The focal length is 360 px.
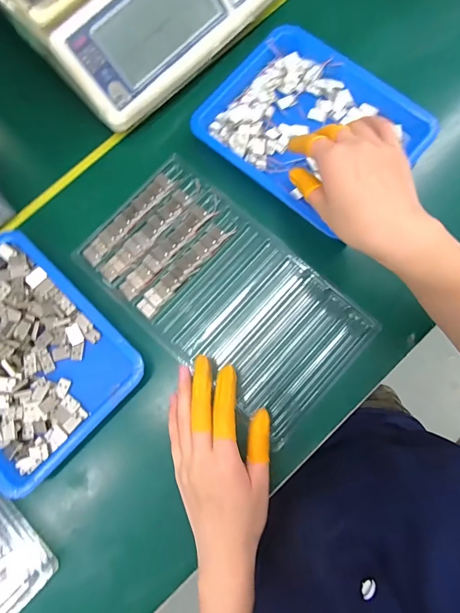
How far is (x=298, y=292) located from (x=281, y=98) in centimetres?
22.6

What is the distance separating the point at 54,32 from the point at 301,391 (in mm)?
422

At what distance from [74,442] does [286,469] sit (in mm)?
204

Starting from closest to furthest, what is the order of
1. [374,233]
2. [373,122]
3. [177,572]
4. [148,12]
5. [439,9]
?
[374,233] < [373,122] < [177,572] < [148,12] < [439,9]

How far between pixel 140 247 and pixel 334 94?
27.6 centimetres

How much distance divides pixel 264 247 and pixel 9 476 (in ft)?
1.10

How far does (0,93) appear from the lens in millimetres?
468

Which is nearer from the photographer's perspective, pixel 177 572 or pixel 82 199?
pixel 177 572

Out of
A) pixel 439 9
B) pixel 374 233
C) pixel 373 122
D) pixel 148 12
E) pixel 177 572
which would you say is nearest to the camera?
pixel 374 233

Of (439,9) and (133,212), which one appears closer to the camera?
(133,212)

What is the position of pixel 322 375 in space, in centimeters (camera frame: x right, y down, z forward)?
(9.3, 6.9, 36.5)

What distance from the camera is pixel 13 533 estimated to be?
34.0cm

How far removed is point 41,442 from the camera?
13.97 inches

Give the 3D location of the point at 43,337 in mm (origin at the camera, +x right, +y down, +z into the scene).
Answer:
(-191, 32, 372)

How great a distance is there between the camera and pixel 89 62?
36.3 cm

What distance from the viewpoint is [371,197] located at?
26.4 centimetres

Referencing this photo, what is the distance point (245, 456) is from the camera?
1.008 ft

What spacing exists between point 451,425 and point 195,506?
1007 mm

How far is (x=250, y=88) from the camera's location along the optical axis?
413 millimetres

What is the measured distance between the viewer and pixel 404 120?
1.274 ft

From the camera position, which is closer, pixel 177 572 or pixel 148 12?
pixel 177 572

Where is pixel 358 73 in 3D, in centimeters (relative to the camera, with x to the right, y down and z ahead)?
(13.9, -25.3, 39.2)

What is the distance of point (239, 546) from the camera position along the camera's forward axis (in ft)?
0.94
